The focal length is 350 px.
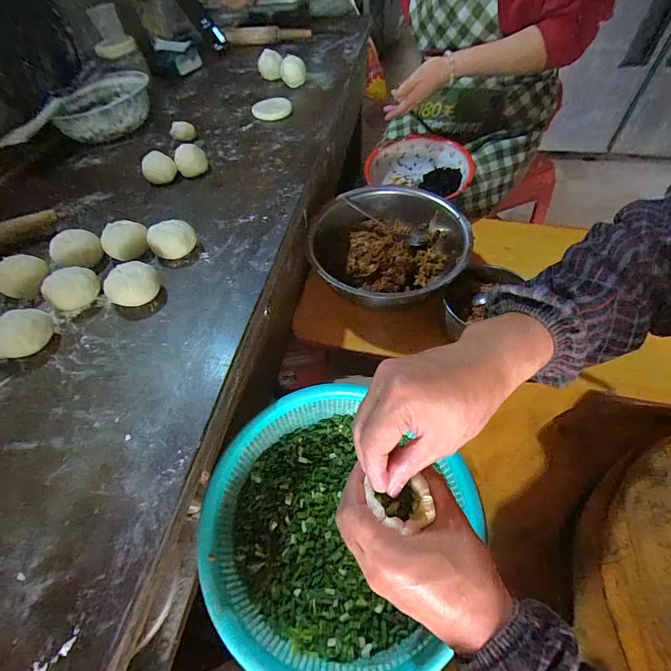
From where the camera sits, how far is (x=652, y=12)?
1403mm

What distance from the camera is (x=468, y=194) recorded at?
797 millimetres

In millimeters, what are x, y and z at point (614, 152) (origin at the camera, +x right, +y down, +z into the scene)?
(1453, -954, 1837)

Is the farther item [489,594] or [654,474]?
[654,474]

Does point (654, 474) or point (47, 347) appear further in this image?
point (47, 347)

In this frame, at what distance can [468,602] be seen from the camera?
22.2 centimetres

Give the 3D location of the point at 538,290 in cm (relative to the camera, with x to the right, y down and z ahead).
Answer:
(15.2, -3.4, 26.4)

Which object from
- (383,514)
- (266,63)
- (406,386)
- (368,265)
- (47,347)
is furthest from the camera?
(266,63)

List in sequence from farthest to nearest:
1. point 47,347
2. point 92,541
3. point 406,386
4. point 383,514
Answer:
point 47,347 > point 92,541 > point 383,514 > point 406,386

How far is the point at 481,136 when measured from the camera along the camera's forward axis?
2.708 feet

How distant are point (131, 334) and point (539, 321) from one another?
1.378 ft

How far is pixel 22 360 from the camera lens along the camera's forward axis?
399mm

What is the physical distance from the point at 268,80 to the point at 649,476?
3.525 ft

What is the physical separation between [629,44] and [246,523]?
7.355 feet

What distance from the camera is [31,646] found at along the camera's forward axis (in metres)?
0.246

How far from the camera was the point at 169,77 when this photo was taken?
1.039 meters

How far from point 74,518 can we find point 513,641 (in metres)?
0.336

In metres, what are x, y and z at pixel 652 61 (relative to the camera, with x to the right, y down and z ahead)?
(1.369, -1.183, 1.524)

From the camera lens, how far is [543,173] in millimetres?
990

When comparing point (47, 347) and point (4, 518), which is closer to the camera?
point (4, 518)

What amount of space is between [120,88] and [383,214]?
0.734 meters

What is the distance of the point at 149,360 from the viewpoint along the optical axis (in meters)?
0.388

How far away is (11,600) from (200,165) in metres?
0.632
